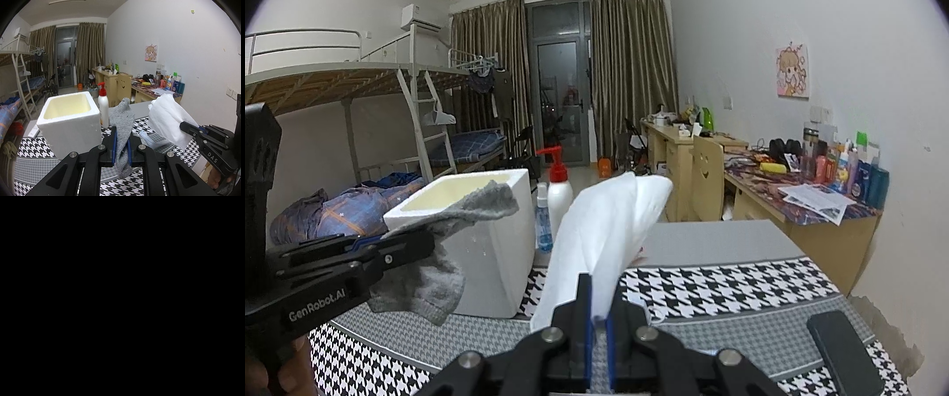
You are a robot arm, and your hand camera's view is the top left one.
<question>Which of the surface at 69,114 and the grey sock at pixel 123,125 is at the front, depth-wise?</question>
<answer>the grey sock at pixel 123,125</answer>
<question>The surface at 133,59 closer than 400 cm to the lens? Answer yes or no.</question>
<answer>yes</answer>
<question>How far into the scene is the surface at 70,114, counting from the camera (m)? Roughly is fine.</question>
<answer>around 0.34 m</answer>
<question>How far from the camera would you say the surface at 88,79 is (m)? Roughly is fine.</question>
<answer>around 3.05 m</answer>
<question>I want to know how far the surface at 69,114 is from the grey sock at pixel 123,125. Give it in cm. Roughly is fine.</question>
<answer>around 31 cm</answer>
